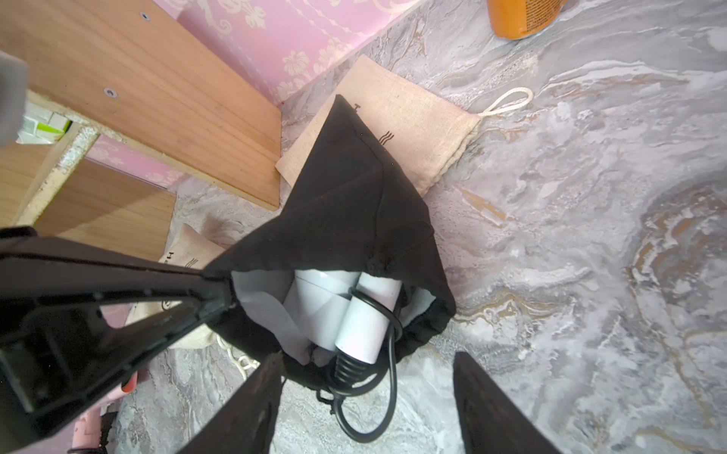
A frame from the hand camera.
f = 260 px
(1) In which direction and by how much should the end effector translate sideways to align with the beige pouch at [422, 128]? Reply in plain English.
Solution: To line the gripper up with the beige pouch at [422, 128], it needs to move 6.4 centimetres to the right.
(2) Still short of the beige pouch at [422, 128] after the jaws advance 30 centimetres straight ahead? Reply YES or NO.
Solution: NO
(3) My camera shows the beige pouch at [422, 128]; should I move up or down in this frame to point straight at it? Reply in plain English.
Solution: The gripper, to aim squarely at the beige pouch at [422, 128], must move in the image up.
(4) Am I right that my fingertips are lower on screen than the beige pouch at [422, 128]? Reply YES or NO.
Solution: YES.
